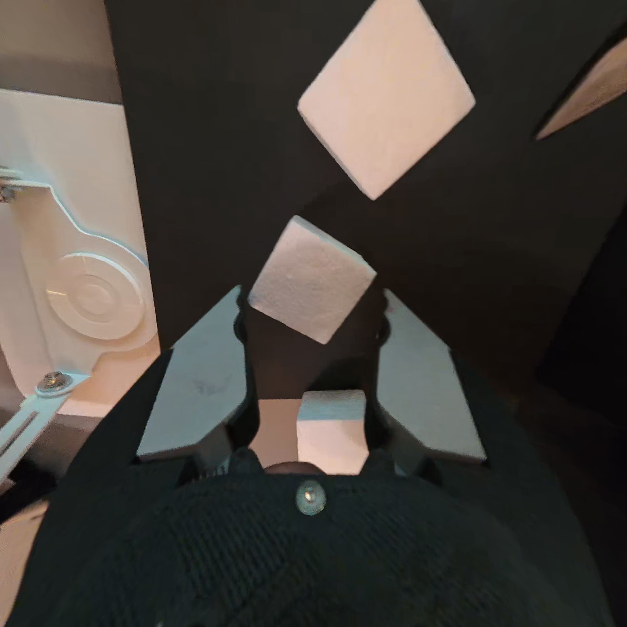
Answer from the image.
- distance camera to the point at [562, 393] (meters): 0.19
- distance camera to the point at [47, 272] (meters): 0.17
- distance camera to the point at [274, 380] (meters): 0.20
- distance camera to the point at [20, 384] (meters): 0.21
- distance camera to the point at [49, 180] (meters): 0.16
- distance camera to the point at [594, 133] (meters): 0.14
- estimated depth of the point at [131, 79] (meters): 0.14
